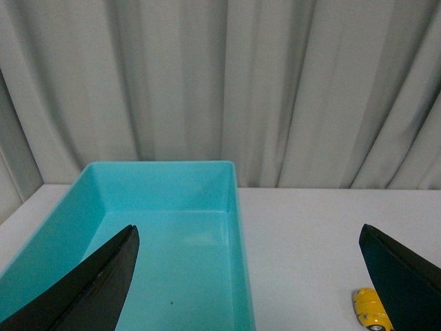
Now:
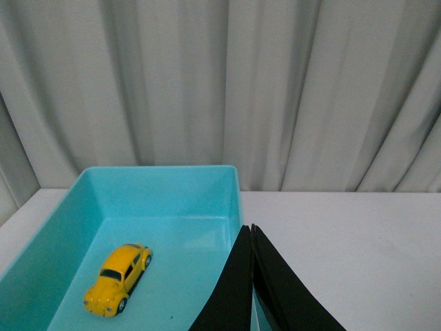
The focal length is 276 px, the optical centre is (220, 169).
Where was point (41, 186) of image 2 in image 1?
[45, 182]
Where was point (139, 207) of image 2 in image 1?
[140, 201]
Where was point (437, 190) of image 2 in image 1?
[428, 187]
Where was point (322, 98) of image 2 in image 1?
[316, 98]
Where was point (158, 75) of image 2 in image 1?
[159, 74]
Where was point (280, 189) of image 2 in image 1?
[276, 185]
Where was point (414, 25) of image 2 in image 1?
[403, 29]
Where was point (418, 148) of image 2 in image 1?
[409, 146]
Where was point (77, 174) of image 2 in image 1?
[80, 169]
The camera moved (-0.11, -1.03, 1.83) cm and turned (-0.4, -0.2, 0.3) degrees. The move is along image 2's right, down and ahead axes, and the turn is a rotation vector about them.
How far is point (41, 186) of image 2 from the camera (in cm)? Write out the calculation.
Same point in image 1: (45, 182)
Lens distortion: small
Corrected for the turn = (45, 182) rotated by (0.4, 0.2, -0.3) degrees = (46, 181)
Disparity in x = 46 - 41 = 5 px, too small to triangulate
Depth by eye ≈ 55.1 cm
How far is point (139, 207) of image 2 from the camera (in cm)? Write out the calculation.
Same point in image 1: (140, 201)
Lens distortion: small
Corrected for the turn = (140, 201) rotated by (0.4, 0.2, -0.3) degrees = (141, 199)
Disparity in y = 199 - 207 = -8 px, too small to triangulate
Depth by eye ≈ 47.1 cm
